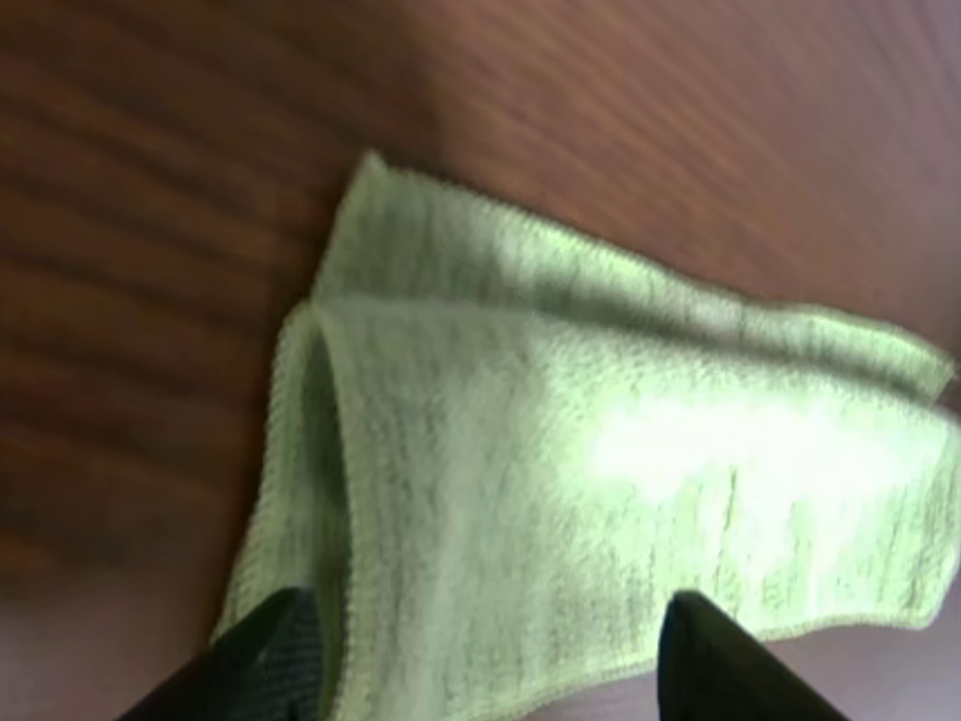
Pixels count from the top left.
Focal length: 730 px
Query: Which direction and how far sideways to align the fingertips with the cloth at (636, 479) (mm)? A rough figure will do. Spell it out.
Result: right: forty millimetres
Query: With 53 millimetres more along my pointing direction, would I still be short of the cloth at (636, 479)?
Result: yes
